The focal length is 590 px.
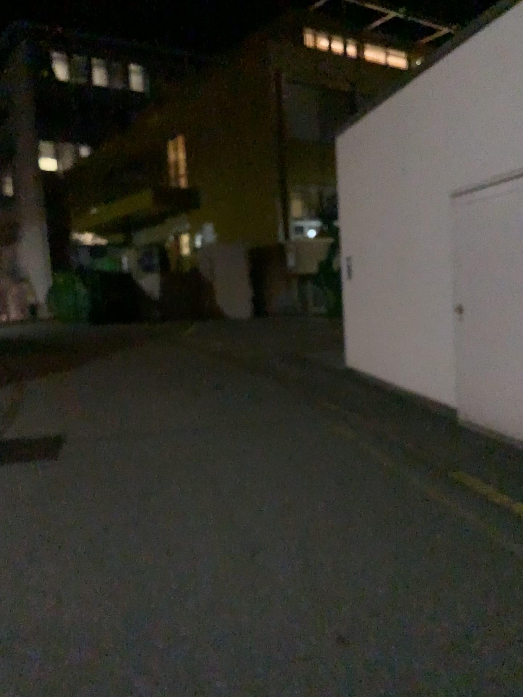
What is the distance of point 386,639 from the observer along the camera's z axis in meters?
2.38

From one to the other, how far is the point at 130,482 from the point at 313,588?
6.17ft

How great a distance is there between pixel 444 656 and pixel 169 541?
1587 millimetres

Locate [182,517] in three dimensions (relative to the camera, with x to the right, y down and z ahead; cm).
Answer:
(-48, 108, 362)

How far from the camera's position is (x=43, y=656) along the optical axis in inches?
92.1

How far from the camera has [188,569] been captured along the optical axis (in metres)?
2.99

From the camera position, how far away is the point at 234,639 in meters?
2.41

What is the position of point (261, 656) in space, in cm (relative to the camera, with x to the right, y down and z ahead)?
(0, 123, 231)

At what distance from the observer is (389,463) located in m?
4.54

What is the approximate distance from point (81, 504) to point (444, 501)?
2.35m

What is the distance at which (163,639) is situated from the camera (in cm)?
243

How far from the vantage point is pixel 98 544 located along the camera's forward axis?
3.27 metres

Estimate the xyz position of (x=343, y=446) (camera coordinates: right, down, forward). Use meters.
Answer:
(0.70, 0.89, 4.98)

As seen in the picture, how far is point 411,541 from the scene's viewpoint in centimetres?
324

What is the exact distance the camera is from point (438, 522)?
348cm
